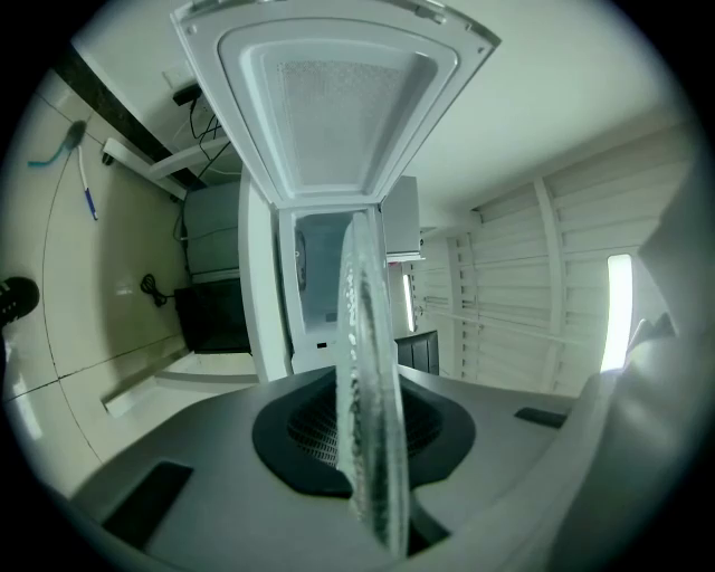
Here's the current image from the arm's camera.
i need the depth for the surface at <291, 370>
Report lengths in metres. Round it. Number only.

0.38

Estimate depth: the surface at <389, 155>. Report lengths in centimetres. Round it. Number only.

21

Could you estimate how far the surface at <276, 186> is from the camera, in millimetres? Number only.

250

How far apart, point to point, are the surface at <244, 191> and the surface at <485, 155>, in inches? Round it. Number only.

57

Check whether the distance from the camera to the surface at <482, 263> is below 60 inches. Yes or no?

no

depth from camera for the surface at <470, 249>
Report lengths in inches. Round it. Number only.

92

